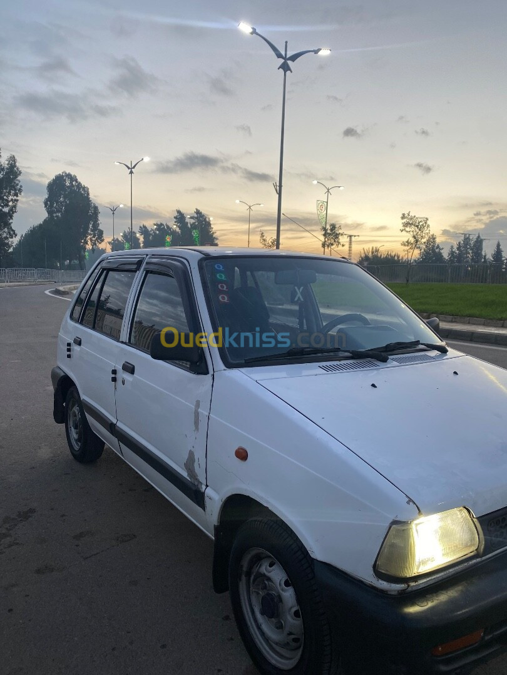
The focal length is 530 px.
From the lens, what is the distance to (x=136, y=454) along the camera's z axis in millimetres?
3252

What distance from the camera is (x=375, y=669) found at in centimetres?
168

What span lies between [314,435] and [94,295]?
9.53 ft

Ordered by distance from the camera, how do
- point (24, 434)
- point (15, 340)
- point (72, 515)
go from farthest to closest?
1. point (15, 340)
2. point (24, 434)
3. point (72, 515)

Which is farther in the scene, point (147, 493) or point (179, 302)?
point (147, 493)

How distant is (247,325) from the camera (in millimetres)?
2736

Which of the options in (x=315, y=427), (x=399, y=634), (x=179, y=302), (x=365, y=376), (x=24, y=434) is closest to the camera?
(x=399, y=634)

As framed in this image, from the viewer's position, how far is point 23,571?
2.99 meters

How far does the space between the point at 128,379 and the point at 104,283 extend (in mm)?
1170

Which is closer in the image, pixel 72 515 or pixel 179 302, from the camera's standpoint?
pixel 179 302

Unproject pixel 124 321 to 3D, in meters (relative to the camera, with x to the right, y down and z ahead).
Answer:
(-0.86, -0.11, 3.54)

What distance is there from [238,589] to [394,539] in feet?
2.94

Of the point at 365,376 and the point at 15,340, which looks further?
the point at 15,340

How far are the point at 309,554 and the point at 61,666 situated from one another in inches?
50.7

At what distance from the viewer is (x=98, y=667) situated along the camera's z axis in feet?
7.48

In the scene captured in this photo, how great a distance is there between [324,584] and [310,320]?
170cm

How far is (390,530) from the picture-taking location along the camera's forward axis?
1681 millimetres

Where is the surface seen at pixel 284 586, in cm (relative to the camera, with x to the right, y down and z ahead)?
(12, 95, 204)

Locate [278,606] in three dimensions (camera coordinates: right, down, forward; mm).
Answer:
(97, 1059, 2094)

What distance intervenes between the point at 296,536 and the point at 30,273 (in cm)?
6527

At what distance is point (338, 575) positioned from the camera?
1.75 metres

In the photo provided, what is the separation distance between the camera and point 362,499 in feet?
5.69

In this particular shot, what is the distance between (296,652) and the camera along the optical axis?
2.05 metres
